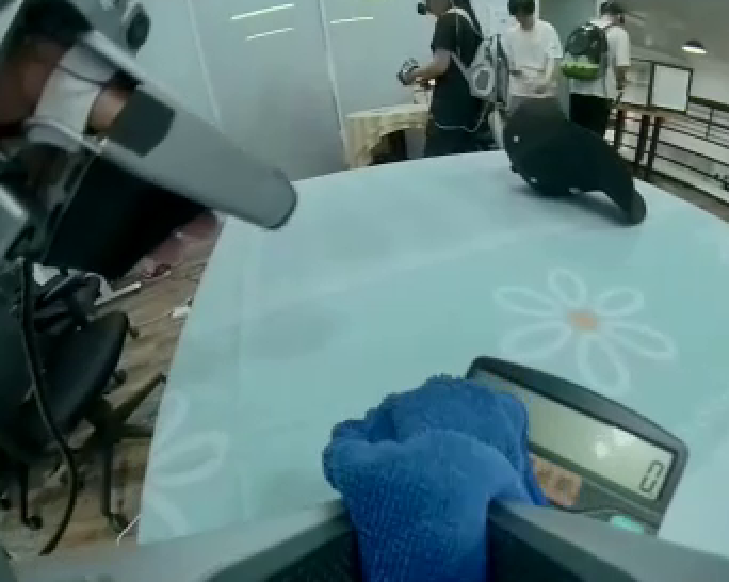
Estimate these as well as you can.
(1) What's the distance between the cloth at pixel [427, 504] and the calculator at pixel [602, 442]?
(A) 182 millimeters
(B) 93 millimeters
Solution: B
(2) What's the distance between the surface at [529, 314] and the surface at [284, 453]?
(A) 210 millimeters
(B) 1514 millimeters
(C) 784 millimeters
(D) 406 millimeters
Solution: A
(3) What's the distance between the surface at [555, 412] and the surface at [220, 372]?
(A) 24 millimeters
(B) 52 millimeters
(C) 112 millimeters
(D) 243 millimeters
Solution: D
(4) What's the distance between the surface at [632, 160] and the surface at [350, 212]?
(A) 4154 millimeters
(B) 8240 millimeters
Solution: A
